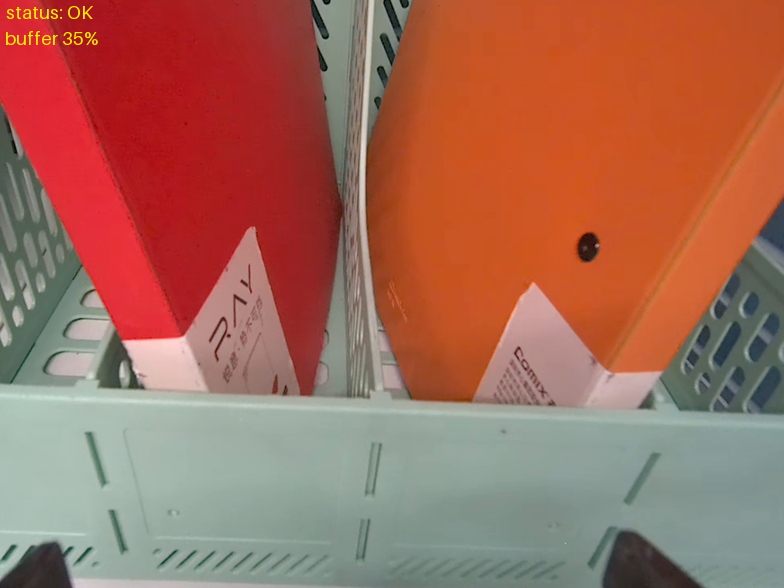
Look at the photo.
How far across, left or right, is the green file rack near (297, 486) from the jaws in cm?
0.9 cm to the left

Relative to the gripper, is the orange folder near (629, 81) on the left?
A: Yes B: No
B

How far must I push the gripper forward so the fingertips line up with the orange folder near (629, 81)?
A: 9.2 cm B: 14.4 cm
A

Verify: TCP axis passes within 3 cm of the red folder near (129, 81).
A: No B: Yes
A

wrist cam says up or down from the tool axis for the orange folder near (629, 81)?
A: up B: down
A

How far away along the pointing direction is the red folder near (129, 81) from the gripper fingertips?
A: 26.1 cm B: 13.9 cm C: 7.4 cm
C

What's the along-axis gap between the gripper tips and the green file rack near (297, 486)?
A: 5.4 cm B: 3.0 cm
A

